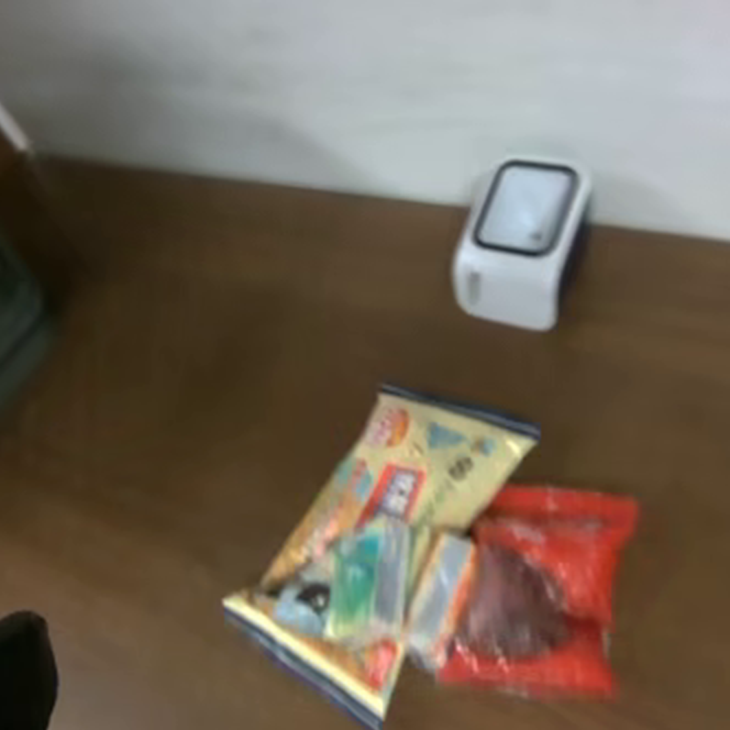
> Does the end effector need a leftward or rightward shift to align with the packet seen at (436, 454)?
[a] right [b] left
a
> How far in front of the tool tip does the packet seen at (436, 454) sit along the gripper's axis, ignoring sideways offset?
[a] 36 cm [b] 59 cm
a
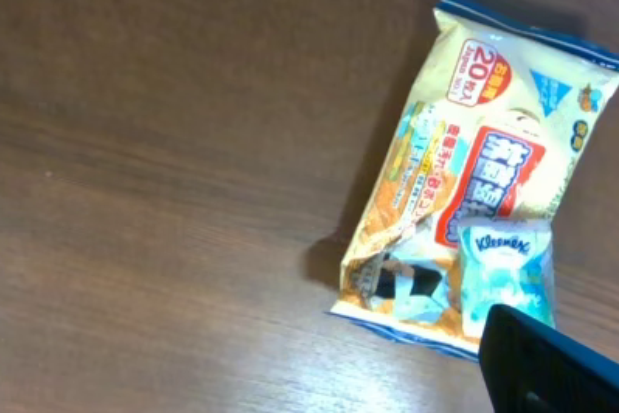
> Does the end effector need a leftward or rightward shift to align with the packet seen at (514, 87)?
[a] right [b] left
a
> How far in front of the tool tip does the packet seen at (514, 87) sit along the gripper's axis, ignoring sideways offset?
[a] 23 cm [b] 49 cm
a
